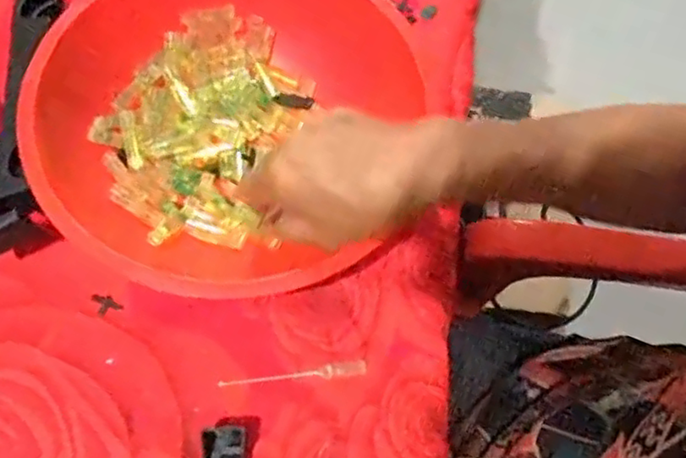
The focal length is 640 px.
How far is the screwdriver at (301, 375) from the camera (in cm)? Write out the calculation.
Edges: (218, 387), (366, 367)
Actual span parallel to the image plane ≈ 9.1 cm
Span in the image = sqrt((366 - 218)^2 + (387 - 367)^2) = 149 px
Depth = focal length * actual span / span in the image = 640 * 9.1 / 149 = 39.1 cm
